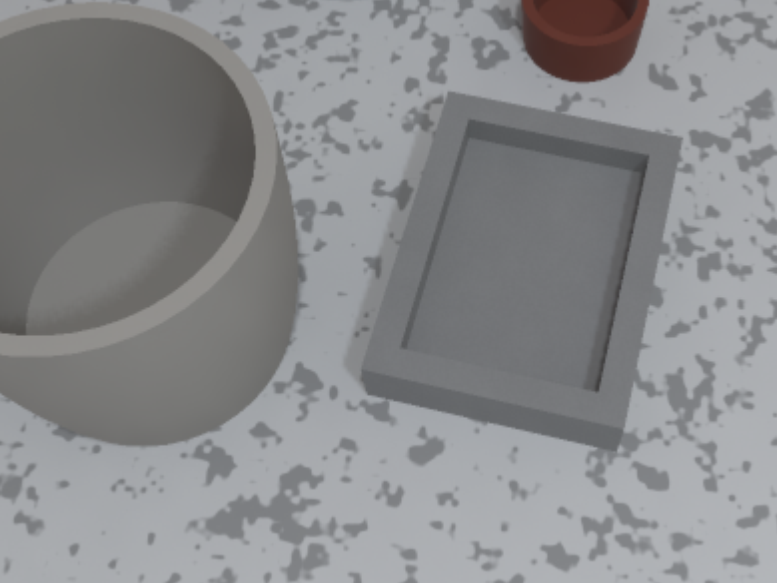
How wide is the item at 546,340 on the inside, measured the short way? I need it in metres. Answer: 0.046
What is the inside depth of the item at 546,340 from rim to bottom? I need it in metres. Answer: 0.008
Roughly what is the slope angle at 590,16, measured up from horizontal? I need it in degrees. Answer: 0
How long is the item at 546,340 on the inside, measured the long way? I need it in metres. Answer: 0.064
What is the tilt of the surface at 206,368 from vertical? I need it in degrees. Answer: 3
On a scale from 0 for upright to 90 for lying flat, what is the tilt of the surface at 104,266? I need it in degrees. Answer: 90
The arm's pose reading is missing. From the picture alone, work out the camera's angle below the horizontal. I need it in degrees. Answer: 63
